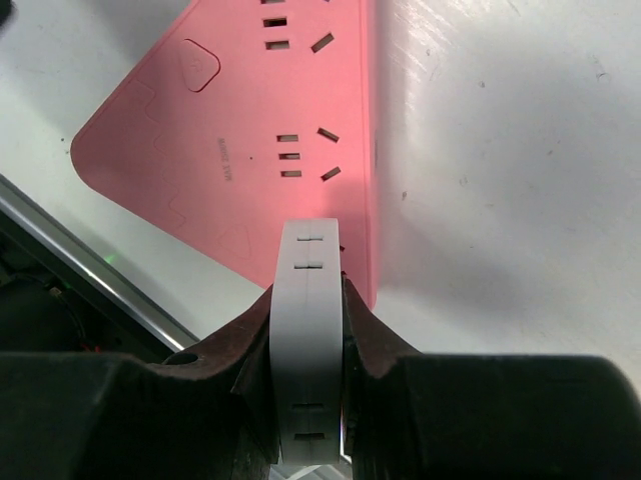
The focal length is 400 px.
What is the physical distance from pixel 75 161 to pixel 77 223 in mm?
114

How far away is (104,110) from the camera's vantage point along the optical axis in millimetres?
139

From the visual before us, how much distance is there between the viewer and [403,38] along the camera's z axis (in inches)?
5.48

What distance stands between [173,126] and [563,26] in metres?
0.132

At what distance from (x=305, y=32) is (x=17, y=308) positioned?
0.241 m

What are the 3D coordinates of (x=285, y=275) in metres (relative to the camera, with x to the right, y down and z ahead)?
(-0.011, 0.010, 0.105)

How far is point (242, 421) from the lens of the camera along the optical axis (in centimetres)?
5.8

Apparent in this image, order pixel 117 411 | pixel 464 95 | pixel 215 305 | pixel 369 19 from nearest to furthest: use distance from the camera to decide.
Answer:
pixel 117 411
pixel 369 19
pixel 464 95
pixel 215 305

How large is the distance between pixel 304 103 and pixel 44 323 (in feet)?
0.739

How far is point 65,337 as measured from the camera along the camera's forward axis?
0.826ft

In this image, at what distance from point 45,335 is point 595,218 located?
29.7cm

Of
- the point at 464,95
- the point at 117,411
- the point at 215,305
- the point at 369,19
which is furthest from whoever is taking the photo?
the point at 215,305

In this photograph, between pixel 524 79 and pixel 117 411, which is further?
pixel 524 79

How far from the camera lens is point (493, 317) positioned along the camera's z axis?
0.176 meters

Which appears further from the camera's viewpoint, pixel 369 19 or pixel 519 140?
pixel 519 140

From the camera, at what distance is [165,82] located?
0.132 m

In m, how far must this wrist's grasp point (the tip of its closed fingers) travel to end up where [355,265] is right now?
0.018

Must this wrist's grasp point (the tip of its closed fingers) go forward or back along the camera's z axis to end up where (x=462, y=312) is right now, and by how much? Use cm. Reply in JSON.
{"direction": "forward", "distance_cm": 3.1}

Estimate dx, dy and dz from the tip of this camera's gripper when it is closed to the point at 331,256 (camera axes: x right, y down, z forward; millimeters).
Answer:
(6, -13, -37)

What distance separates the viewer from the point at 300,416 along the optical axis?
9.5cm

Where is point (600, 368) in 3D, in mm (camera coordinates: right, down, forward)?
(24, 11, 34)

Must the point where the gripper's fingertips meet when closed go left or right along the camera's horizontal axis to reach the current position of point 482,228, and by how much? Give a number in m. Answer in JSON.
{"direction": "right", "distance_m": 0.068}

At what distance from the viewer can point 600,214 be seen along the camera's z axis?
5.61 inches

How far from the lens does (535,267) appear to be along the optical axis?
159 millimetres

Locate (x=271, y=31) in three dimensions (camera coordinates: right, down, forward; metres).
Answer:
(-0.017, -0.063, 0.119)

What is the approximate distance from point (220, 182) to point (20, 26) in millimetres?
148

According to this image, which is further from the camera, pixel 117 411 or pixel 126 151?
pixel 126 151
